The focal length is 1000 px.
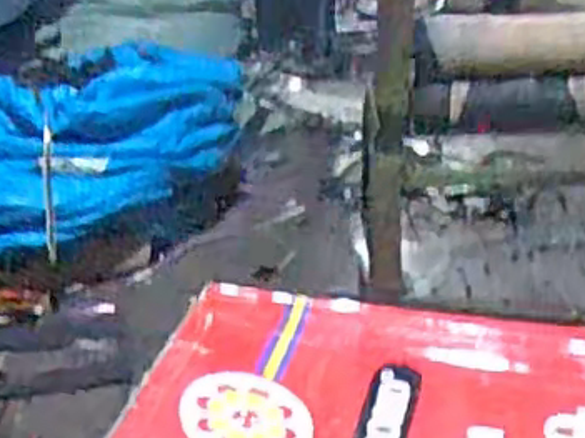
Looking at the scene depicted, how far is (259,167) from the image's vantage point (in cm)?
183.1

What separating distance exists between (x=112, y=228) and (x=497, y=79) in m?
0.599

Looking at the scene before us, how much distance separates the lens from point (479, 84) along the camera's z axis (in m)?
1.476

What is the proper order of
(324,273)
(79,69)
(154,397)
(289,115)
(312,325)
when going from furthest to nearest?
(289,115) > (79,69) > (324,273) > (312,325) > (154,397)

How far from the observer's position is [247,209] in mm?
1656

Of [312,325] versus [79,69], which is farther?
[79,69]

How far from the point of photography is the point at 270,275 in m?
1.476

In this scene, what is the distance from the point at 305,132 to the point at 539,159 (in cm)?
52.3

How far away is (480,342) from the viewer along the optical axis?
1.813 ft

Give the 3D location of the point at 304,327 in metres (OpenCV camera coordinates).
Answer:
(0.006, 0.061, 0.565)

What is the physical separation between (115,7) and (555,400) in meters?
1.396

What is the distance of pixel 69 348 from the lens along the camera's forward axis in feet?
4.514

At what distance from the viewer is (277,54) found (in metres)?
1.949

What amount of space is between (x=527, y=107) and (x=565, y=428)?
104.2cm

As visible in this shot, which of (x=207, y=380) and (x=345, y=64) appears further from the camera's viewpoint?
(x=345, y=64)

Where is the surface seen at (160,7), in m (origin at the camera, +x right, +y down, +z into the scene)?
(-0.238, -0.382, 1.796)

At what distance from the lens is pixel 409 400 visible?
518mm

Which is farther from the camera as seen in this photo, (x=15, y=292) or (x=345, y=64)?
(x=345, y=64)

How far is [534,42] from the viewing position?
143.3cm

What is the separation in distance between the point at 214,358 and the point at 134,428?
0.069 m

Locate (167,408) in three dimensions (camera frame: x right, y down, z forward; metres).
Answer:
(-0.062, 0.094, 0.488)

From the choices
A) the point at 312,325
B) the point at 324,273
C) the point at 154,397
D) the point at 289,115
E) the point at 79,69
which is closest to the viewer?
the point at 154,397

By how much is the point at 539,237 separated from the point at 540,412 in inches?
41.87
